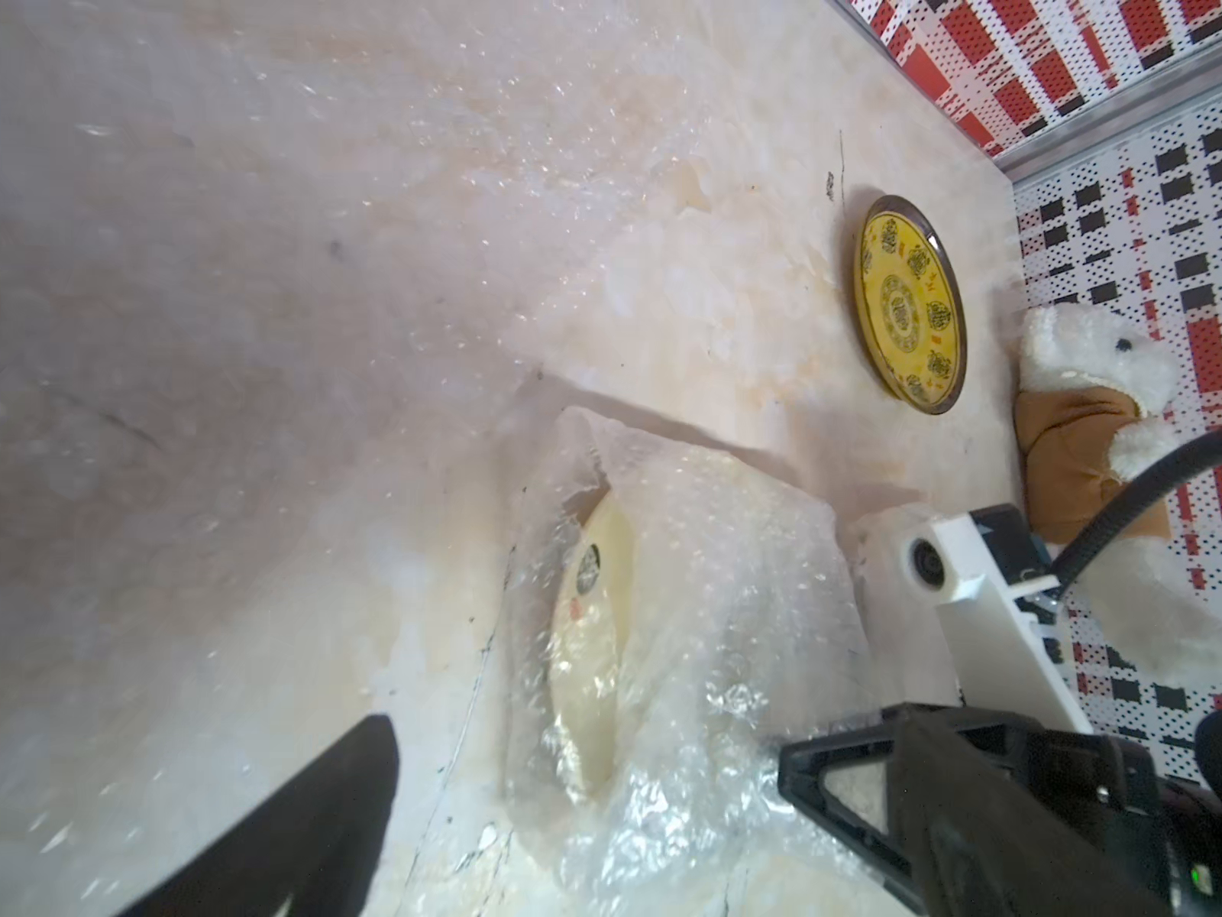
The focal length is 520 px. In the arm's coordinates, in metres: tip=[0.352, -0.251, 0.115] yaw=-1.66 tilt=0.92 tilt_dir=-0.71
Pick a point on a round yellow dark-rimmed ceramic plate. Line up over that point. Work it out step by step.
Round yellow dark-rimmed ceramic plate: pixel (908, 300)
Where the gripper would land: (462, 673)
Error right in the picture ≈ 0.319 m
Error up in the picture ≈ 0.226 m
Picture right, in the arm's axes = (cos(yaw), sin(yaw)) = (cos(-1.66), sin(-1.66)) = (-0.089, -0.996)
Picture up, in the arm's axes = (-sin(yaw), cos(yaw)) = (0.996, -0.089)
Move = error right × picture right + error up × picture up = 0.319 × (-0.089, -0.996) + 0.226 × (0.996, -0.089) = (0.197, -0.338) m
Target = tip + move = (0.352, -0.251) + (0.197, -0.338) = (0.549, -0.589) m
Length of the move = √(0.197² + (-0.338)²) = 0.391 m
Lined up already (within 0.02 m)? 0.391 ≥ 0.02, so no
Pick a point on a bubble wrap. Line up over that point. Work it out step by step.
Bubble wrap: pixel (745, 660)
Where the gripper would land: (462, 673)
Error right in the picture ≈ 0.087 m
Error up in the picture ≈ 0.002 m
Picture right, in the arm's axes = (cos(yaw), sin(yaw)) = (cos(-1.66), sin(-1.66)) = (-0.089, -0.996)
Picture up, in the arm's axes = (-sin(yaw), cos(yaw)) = (0.996, -0.089)
Move = error right × picture right + error up × picture up = 0.087 × (-0.089, -0.996) + 0.002 × (0.996, -0.089) = (-0.006, -0.087) m
Target = tip + move = (0.352, -0.251) + (-0.006, -0.087) = (0.346, -0.338) m
Length of the move = √((-0.006)² + (-0.087)²) = 0.087 m
Lined up already (within 0.02 m)? 0.087 ≥ 0.02, so no
